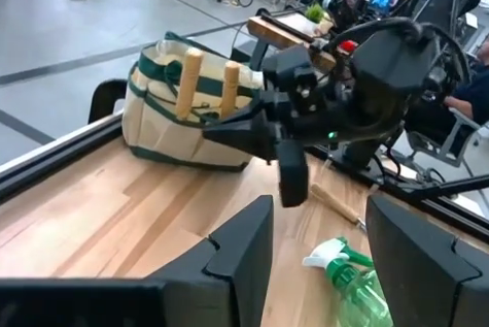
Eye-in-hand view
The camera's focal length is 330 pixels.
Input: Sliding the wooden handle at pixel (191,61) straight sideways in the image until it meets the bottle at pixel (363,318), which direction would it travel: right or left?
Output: Right.
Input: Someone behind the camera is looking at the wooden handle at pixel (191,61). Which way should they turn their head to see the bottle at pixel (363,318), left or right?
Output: Right.
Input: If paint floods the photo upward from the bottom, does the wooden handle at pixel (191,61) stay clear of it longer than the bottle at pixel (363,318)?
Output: Yes.
